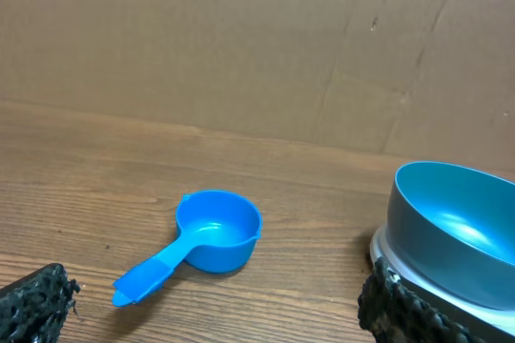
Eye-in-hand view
If the blue bowl @ column 457, row 210 were pushed a little toward the left edge of the frame, would it get farther from the centre?

No.

Would a small pan to the left move the white scale @ column 508, row 320 closer to the edge of the picture?

Yes.

